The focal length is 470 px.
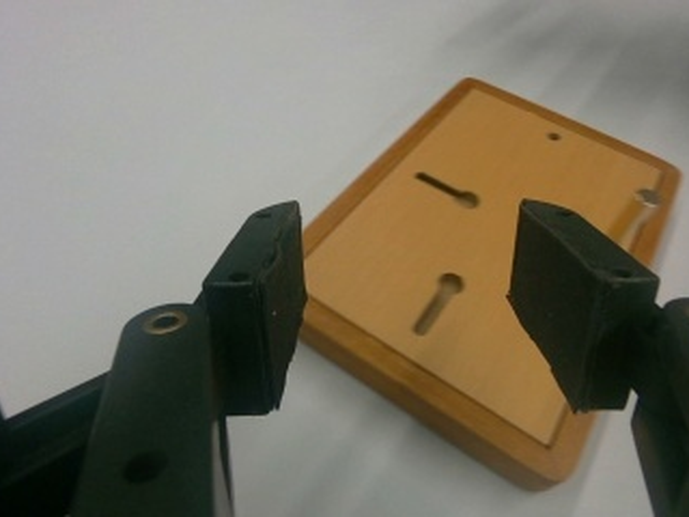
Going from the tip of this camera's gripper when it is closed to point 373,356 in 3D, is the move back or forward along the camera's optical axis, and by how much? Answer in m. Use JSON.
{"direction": "forward", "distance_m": 0.048}

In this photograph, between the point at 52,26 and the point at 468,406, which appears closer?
the point at 468,406

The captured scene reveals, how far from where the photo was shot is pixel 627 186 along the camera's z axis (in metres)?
0.206

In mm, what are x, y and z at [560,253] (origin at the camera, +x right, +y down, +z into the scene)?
(41, -1, 86)

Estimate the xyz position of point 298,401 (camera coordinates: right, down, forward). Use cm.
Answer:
(-1.6, 5.0, 16.6)

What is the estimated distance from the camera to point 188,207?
221 millimetres

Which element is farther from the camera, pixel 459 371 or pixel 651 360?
pixel 459 371

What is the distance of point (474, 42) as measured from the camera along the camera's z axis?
32.2cm

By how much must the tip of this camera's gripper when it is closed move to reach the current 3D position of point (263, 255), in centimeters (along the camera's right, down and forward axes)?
(-2.8, 0.4, -2.0)

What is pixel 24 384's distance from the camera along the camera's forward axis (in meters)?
0.169

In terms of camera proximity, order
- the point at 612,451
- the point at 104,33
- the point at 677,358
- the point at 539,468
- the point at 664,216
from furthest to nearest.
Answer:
the point at 104,33
the point at 664,216
the point at 612,451
the point at 539,468
the point at 677,358

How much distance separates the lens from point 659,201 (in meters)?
0.201

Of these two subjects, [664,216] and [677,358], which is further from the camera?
[664,216]

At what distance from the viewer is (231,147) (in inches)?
9.73

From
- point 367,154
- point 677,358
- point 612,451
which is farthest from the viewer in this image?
point 367,154

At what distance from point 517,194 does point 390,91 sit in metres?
0.120

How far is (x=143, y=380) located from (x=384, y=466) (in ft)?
0.361

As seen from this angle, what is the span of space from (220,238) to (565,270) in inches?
6.23

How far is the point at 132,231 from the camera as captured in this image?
0.694 feet

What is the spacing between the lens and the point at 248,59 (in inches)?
11.73

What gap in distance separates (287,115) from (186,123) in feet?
0.177

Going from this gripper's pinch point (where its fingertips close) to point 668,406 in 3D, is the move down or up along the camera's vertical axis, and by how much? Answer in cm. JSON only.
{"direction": "down", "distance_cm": 2.7}

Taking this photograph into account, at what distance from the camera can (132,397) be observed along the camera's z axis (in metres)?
0.063

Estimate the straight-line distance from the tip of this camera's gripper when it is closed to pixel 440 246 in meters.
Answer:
0.080

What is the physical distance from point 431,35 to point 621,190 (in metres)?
0.187

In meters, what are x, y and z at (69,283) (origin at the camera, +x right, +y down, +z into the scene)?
(-0.109, 0.010, 0.195)

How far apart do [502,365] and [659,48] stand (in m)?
0.319
